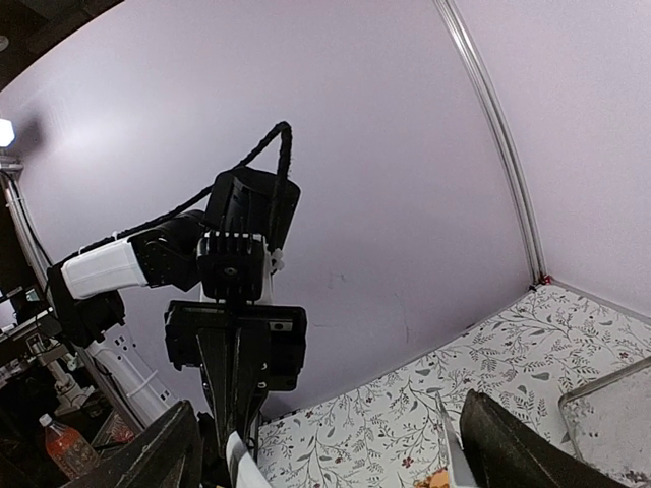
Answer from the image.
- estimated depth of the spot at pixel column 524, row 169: 657 millimetres
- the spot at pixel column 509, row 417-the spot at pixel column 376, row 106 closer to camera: the spot at pixel column 509, row 417
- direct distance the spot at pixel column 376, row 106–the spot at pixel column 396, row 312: 420 millimetres
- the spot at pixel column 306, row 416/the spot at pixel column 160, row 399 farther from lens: the spot at pixel column 306, row 416
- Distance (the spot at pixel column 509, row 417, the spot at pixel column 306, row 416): 626 millimetres
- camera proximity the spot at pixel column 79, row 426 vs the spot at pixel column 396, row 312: the spot at pixel column 396, row 312
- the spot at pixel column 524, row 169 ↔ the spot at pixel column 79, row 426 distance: 1628 millimetres
